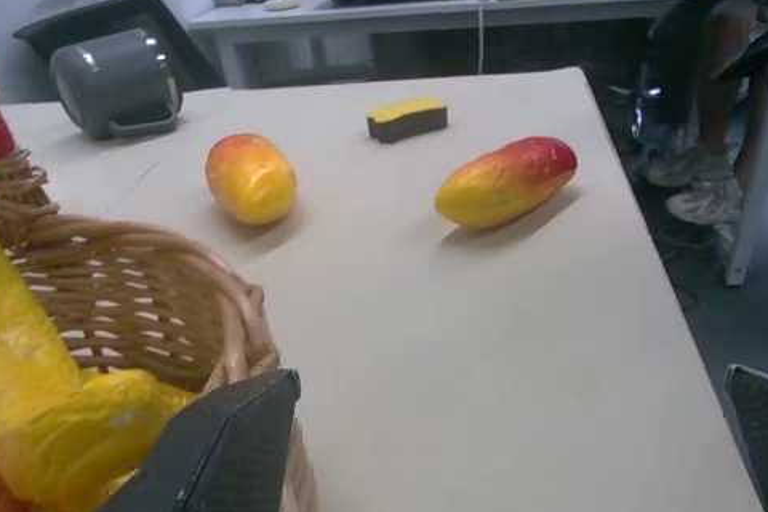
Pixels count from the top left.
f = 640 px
<question>Need to know the nearer one: the basket at pixel <138, 296> or the mango at pixel <514, 180>.</question>
<answer>It looks like the basket is nearer.</answer>
<question>Jaw opening for the mango at pixel <514, 180>?</question>
<answer>Somewhere near 4.5 cm.</answer>
<question>Estimate the distance that separates the mango at pixel <514, 180> and the basket at pixel <138, 296>.</question>
<answer>Roughly 24.5 cm.</answer>
